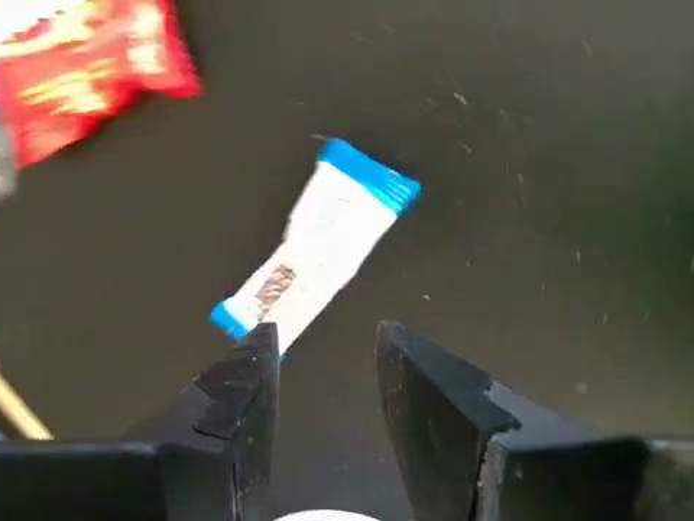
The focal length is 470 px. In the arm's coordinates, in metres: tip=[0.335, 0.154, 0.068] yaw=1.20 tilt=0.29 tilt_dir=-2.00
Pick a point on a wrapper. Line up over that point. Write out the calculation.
Wrapper: at (359, 194)
Where the gripper would land: (373, 251)
Offset right in the image ~ -0.006 m
Offset up in the image ~ 0.021 m
Image right, in the arm's axes = (cos(yaw), sin(yaw)) = (cos(1.20), sin(1.20)) = (0.362, 0.932)
Image up, in the arm's axes = (-sin(yaw), cos(yaw)) = (-0.932, 0.362)
Move = offset right * image right + offset up * image up = -0.006 * (0.362, 0.932) + 0.021 * (-0.932, 0.362) = (-0.022, 0.002) m
Target = tip + move = (0.335, 0.154) + (-0.022, 0.002) = (0.313, 0.156) m
Length of the move = sqrt((-0.022)**2 + 0.002**2) = 0.022 m
Already lined up (within 0.02 m)? 0.022 >= 0.02, so no
